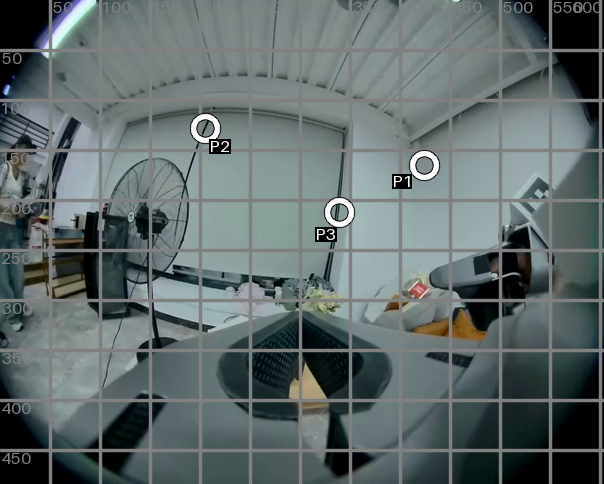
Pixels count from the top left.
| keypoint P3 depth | 5.2 feet |
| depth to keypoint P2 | 4.2 feet |
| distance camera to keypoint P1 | 4.7 feet |
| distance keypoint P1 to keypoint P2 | 9.5 feet |
